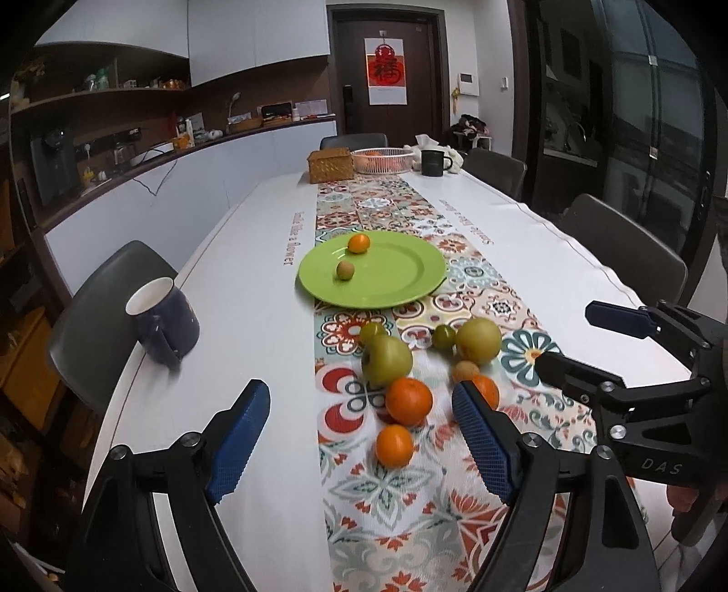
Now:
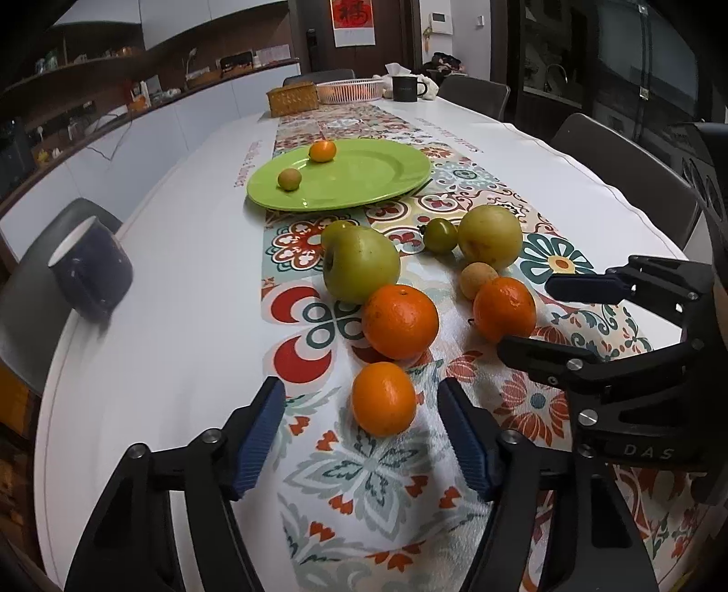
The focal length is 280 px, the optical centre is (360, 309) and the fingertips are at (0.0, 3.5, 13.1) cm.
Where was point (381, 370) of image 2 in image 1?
[394, 429]
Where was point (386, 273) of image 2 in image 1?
[402, 371]
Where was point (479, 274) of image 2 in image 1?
[465, 370]
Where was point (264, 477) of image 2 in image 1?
[314, 488]
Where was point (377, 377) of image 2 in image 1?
[392, 433]
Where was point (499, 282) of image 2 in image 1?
[475, 379]
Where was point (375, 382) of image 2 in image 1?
[390, 436]
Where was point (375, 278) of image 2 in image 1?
[395, 373]
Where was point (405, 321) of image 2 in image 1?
[411, 402]
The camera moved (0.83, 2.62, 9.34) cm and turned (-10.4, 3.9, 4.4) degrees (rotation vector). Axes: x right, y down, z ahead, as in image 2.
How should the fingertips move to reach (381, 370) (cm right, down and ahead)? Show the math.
Same point in image 1: (394, 429)
Lens distortion: small
Corrected for the turn = (394, 429) rotated by (10.4, -3.9, -4.4) degrees = (380, 370)
Disparity in x = 380 − 381 = -1 px, too small to triangulate
Estimated depth ≈ 12.3 cm
Right of the camera = (x − centre x) × depth ÷ focal length = (381 − 360) × 12.3 ÷ 280 = 0.9 cm
Down from the camera = (y − centre y) × depth ÷ focal length = (370 − 309) × 12.3 ÷ 280 = 2.7 cm
Offset = (right, down, depth) − fingertips = (0.9, 2.7, 12.3) − (0.0, 3.5, 13.1) = (0.9, -0.8, -0.8) cm
Between the fingers? yes
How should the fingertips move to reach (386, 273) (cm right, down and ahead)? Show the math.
Same point in image 1: (402, 371)
Lens distortion: small
Corrected for the turn = (402, 371) rotated by (10.4, -3.9, -4.4) degrees = (385, 316)
Disparity in y = 316 − 273 = 43 px
Pixels from centre = 316 − 309 = 7 px
Depth = (focal length × move down − pixels from centre × move ahead) ÷ disparity = (280 × 2.62 − 7 × 9.34) ÷ 43 = (733.6 − 65.38) ÷ 43 = 668.22 ÷ 43 = 15.5 cm
Right of the camera = (x − centre x) × depth ÷ focal length = (386 − 360) × 15.5 ÷ 280 = 1.4 cm
Down from the camera = (y − centre y) × depth ÷ focal length = (273 − 309) × 15.5 ÷ 280 = -2.0 cm
Offset = (right, down, depth) − fingertips = (1.4, -2.0, 15.5) − (0.0, 3.5, 13.1) = (1.4, -5.5, 2.4) cm
Between the fingers? no
